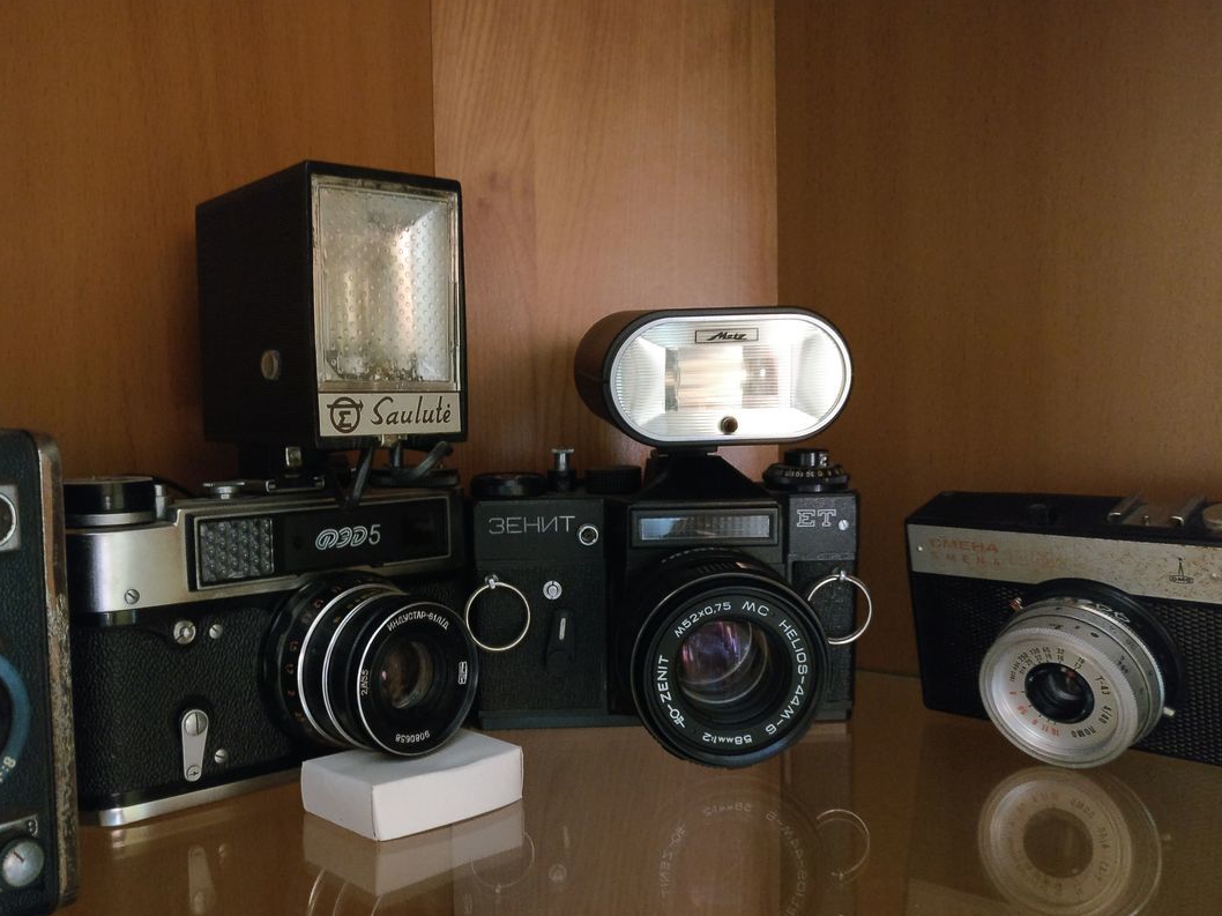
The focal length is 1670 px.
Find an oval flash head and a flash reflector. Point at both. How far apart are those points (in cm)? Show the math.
Oval flash head: at (715, 373), depth ≈ 55.0 cm
Flash reflector: at (333, 310), depth ≈ 49.2 cm
Difference across the image ≈ 12.2 cm
Depth difference = 55.0 − 49.2 = 5.8 cm
Straight-line distance = √(difference across the image² + depth difference²) = √(12.2² + 5.8²) = 13.5 cm
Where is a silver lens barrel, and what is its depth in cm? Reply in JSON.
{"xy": [1072, 682], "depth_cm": 50.1}
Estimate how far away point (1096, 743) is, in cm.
49.2
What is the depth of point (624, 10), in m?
0.652
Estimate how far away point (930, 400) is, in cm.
61.4
